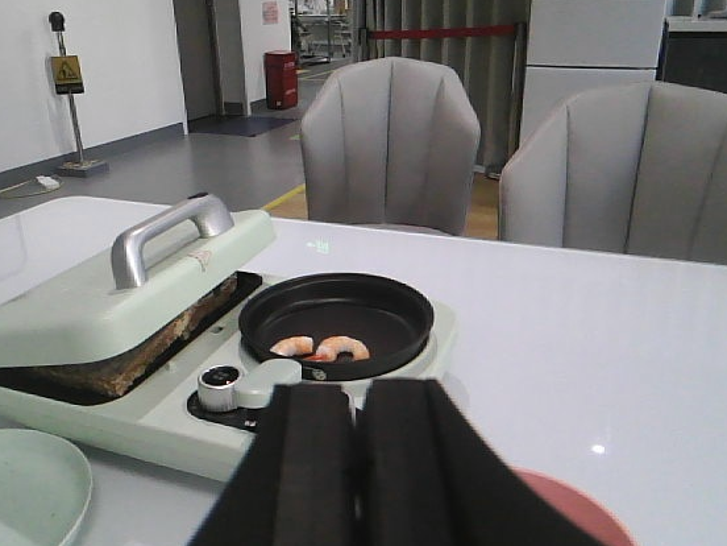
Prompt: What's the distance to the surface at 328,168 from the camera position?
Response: 1.788 metres

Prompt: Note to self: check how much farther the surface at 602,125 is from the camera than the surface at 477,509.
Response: 1.197 metres

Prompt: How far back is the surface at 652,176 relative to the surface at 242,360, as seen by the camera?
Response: 0.734 metres

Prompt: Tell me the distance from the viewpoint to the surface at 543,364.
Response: 0.619 metres

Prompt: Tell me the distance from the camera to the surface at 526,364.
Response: 0.619 metres

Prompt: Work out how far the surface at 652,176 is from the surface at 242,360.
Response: 1.008 metres

